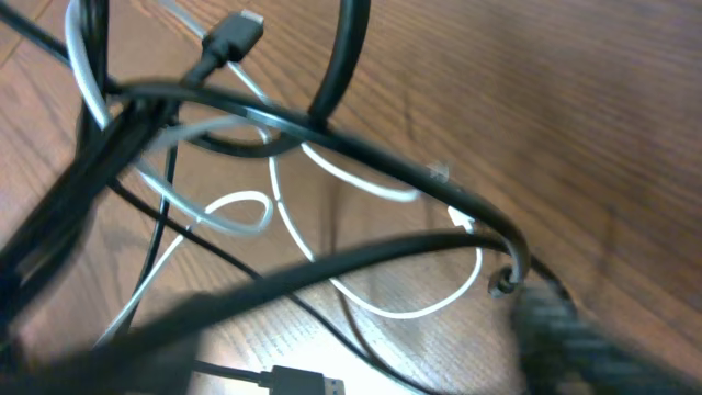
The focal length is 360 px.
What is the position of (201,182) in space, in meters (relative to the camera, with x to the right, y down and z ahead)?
(-0.142, -0.013, 0.345)

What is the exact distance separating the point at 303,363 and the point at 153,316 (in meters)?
0.161

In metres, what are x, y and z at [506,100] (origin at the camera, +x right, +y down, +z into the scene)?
(0.113, -0.068, 0.252)

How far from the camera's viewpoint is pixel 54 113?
0.493 metres

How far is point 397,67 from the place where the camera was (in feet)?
0.966

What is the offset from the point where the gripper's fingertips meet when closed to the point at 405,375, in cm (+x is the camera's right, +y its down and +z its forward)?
(3.7, 8.1, 13.3)

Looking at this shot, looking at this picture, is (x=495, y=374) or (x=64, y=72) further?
(x=64, y=72)

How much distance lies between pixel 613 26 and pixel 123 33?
55.2 cm

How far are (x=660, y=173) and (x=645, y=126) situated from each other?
31 millimetres

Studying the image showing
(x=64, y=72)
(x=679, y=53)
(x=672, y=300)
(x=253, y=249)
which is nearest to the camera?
(x=672, y=300)

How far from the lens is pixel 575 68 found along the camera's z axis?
0.786 ft

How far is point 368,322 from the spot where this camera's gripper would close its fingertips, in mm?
161

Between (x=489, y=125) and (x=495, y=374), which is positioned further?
(x=489, y=125)

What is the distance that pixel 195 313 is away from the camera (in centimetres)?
8.3

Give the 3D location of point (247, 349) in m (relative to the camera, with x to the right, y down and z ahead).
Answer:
(-0.078, 0.120, 0.277)

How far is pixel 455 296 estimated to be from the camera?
229mm

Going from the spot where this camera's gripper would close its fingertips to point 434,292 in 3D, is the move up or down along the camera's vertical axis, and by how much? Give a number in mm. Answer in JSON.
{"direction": "down", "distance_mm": 29}

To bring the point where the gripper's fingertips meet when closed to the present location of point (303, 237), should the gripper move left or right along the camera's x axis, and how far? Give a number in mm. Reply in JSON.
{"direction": "left", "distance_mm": 35}

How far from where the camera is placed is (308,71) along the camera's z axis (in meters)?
0.331

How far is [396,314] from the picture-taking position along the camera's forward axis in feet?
0.788

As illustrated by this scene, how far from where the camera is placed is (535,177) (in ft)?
0.755

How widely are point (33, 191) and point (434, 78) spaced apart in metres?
0.519

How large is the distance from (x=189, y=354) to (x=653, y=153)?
26.0cm

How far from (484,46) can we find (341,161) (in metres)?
0.140

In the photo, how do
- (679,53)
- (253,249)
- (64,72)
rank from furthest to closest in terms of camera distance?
(64,72)
(253,249)
(679,53)

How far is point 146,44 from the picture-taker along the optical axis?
45.1cm
